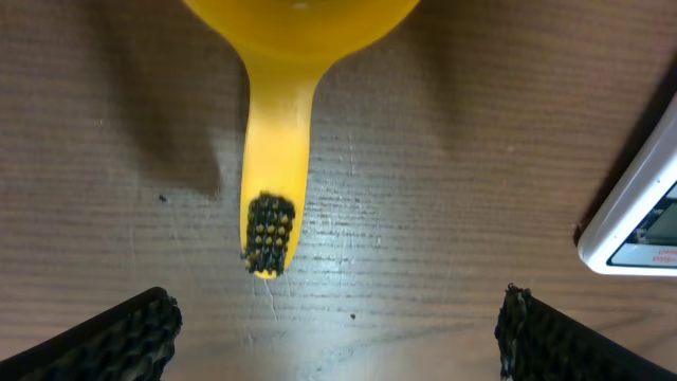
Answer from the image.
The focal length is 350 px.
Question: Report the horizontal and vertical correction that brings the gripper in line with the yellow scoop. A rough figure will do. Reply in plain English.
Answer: Lining the jaws up with the yellow scoop requires a translation of 0.01 meters to the left and 0.07 meters up.

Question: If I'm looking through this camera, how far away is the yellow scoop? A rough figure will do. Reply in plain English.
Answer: The depth of the yellow scoop is 0.09 meters.

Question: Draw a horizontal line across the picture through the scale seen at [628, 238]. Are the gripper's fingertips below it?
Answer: Yes.

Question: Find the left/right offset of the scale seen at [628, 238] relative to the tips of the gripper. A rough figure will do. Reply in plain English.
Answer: The sideways correction needed to align the end effector with the scale is 0.12 meters to the right.

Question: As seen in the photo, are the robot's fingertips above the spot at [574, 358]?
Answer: Yes.

